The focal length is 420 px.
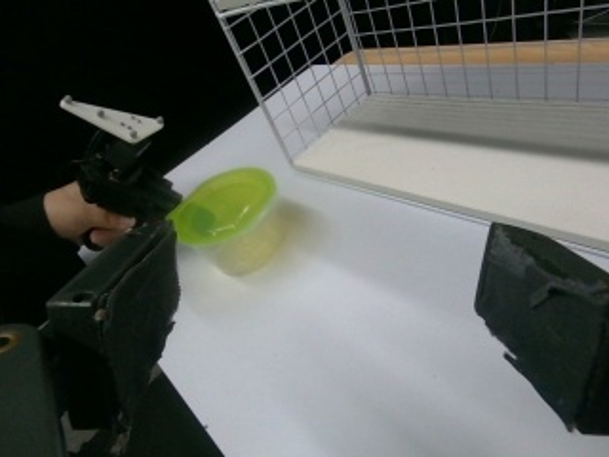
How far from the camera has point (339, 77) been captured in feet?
2.160

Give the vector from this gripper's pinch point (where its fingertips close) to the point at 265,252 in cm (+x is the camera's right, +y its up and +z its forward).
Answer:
(-4.2, -1.7, 28.9)

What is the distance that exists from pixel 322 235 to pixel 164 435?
20.9 cm

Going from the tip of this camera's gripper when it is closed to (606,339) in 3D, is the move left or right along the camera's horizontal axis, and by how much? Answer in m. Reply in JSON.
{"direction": "right", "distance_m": 0.042}

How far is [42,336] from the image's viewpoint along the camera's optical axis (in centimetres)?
6.2

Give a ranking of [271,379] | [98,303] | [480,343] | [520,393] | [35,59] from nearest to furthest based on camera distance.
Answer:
[98,303]
[520,393]
[480,343]
[271,379]
[35,59]

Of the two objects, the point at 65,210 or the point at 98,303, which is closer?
the point at 98,303

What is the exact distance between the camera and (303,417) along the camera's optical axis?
0.264 m

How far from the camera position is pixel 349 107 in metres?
0.562

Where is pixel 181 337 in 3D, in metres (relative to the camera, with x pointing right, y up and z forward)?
(-0.107, -0.095, 0.355)

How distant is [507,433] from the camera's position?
0.719ft

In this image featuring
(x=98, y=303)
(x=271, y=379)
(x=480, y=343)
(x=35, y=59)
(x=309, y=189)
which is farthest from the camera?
(x=35, y=59)

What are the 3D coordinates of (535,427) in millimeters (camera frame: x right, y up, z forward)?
(118, -102, 217)

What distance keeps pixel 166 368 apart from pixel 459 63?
1.606 ft

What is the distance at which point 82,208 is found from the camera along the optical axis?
0.422m

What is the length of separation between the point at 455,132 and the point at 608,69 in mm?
163

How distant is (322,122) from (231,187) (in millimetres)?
212

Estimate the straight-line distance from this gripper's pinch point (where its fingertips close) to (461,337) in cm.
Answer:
19.1

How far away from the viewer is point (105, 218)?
42.1 cm

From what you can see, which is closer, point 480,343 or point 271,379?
point 480,343

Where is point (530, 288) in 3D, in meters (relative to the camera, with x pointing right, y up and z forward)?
(0.042, -0.011, 0.080)

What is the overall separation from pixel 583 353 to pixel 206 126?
51.60 inches

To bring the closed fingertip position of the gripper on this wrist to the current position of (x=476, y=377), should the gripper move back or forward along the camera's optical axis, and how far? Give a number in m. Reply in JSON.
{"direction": "forward", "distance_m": 0.132}

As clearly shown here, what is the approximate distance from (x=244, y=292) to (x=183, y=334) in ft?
0.210

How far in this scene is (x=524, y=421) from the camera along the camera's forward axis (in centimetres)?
22.0

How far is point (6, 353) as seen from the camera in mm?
57
